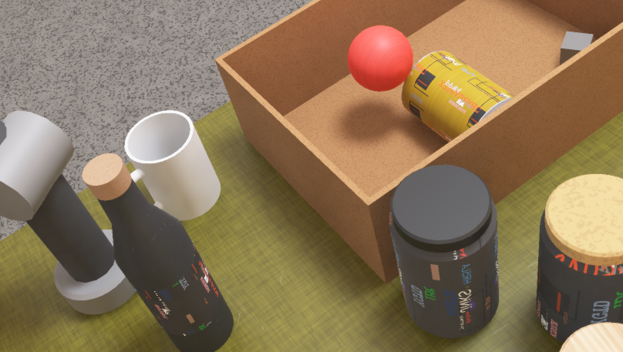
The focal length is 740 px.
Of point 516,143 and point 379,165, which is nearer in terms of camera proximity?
point 516,143

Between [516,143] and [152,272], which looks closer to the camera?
[152,272]

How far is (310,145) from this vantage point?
65.3cm

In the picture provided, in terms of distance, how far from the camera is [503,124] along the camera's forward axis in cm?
64.5

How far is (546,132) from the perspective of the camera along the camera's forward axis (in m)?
0.697

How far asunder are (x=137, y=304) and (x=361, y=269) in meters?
0.223

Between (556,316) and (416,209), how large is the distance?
5.84 inches

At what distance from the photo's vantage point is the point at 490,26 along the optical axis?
88.2cm

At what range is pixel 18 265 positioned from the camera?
2.603 feet

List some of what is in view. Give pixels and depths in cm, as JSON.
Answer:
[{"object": "jar", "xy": [585, 255], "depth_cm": 51.2}, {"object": "mug", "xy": [178, 173], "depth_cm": 73.4}, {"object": "ball", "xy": [380, 58], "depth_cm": 72.6}, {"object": "can", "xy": [449, 94], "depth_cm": 72.6}]

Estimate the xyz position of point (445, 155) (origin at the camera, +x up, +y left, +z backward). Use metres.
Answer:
(0.017, -0.112, -0.621)

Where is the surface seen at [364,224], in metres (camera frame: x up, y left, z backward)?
(-0.042, -0.045, -0.638)

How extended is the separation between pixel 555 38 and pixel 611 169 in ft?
0.647

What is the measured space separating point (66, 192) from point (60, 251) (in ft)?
0.205

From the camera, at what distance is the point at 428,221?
1.791 feet

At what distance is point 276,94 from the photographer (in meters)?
0.828

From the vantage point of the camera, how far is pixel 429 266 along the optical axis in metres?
0.553

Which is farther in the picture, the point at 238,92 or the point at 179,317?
the point at 238,92
